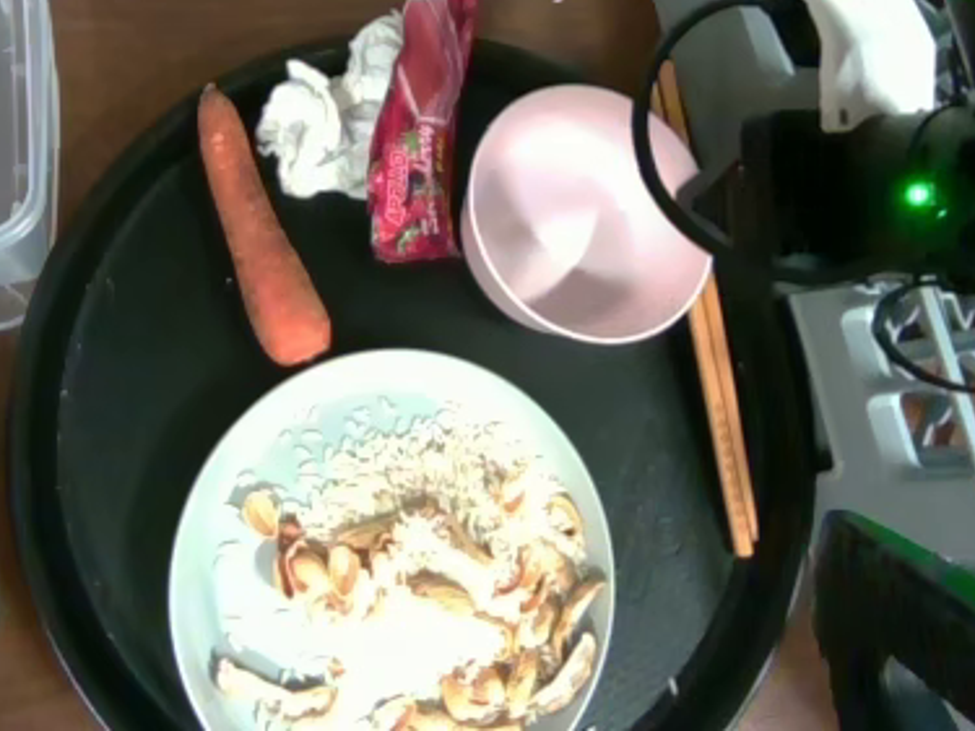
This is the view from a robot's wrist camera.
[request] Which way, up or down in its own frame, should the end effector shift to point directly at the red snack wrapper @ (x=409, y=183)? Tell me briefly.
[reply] Shift down.
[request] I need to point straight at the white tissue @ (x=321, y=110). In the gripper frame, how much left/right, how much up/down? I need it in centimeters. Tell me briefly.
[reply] It's 3.9 cm left and 3.3 cm down.
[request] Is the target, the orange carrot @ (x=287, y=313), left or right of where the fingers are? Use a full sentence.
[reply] With the gripper as reference, the orange carrot @ (x=287, y=313) sits to the left.
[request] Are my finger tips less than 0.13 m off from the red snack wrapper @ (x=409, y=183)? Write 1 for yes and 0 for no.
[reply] 0
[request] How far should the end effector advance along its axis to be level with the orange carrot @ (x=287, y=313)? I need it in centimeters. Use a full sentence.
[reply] Ignoring sideways offset, the orange carrot @ (x=287, y=313) is ahead of the fingertips along the gripper's pointing direction by 23.5 cm.
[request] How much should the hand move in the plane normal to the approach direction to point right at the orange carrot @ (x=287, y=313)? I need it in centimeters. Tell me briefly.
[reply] It's 5.0 cm left and 10.0 cm down.
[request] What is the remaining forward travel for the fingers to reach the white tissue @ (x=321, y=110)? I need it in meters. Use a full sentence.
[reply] Ignoring sideways offset, the white tissue @ (x=321, y=110) is ahead of the fingertips along the gripper's pointing direction by 0.302 m.
